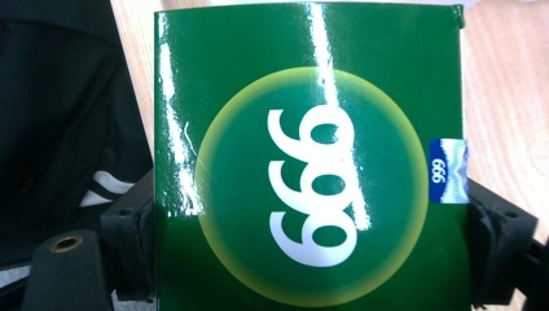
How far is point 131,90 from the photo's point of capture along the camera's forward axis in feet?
0.882

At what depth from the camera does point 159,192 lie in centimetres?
6.8

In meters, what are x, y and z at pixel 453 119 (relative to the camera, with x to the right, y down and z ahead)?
(0.044, -0.009, 0.069)

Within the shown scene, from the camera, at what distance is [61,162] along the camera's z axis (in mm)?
268

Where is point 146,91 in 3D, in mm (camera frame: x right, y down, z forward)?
(-85, -43, 188)

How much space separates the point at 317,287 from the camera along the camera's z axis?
0.218 feet

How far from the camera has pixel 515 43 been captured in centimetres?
20.9

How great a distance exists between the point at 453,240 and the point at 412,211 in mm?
13

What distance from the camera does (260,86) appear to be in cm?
6.8

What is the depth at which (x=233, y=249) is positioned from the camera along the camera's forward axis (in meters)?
0.067

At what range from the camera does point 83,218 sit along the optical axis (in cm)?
32.3

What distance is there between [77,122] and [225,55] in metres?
0.250

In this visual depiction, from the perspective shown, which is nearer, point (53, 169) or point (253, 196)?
point (253, 196)

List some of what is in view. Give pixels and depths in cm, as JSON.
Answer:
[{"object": "dark sleeve", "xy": [64, 97], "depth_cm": 22.5}, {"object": "green box", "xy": [311, 161], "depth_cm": 6.7}]

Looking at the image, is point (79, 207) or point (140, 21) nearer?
point (140, 21)

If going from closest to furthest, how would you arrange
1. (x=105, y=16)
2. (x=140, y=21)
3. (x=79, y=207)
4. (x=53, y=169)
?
(x=140, y=21) → (x=105, y=16) → (x=53, y=169) → (x=79, y=207)

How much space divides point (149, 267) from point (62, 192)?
290 millimetres

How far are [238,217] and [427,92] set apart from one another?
55 millimetres
